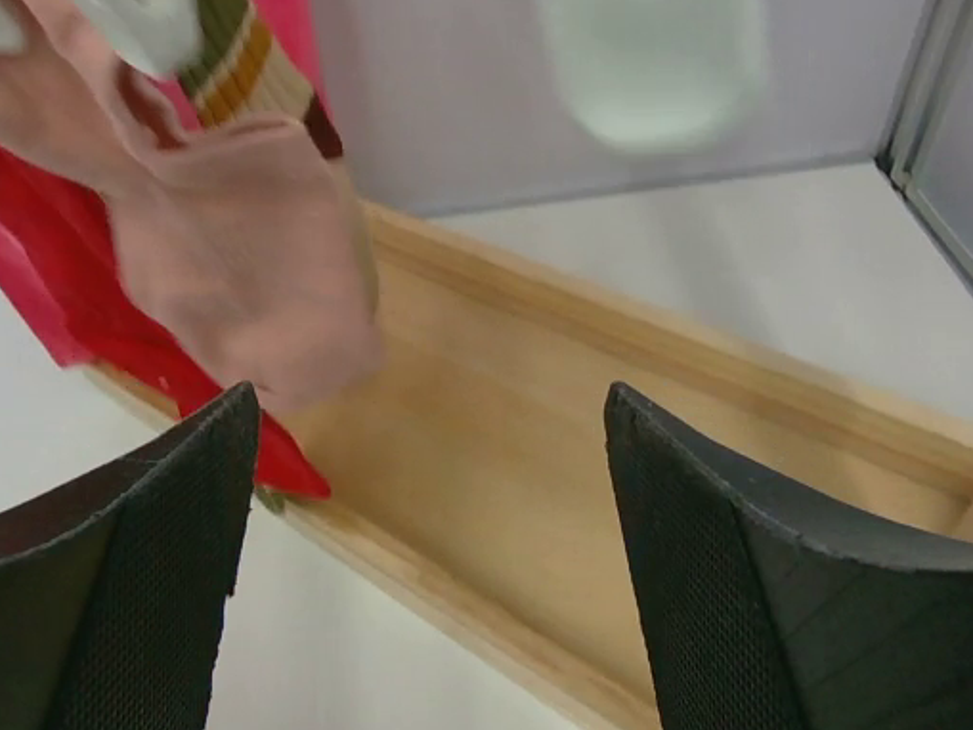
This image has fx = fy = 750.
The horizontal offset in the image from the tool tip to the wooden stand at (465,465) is 20 millimeters to the right.
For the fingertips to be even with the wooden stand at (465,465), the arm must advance 149 millimeters.
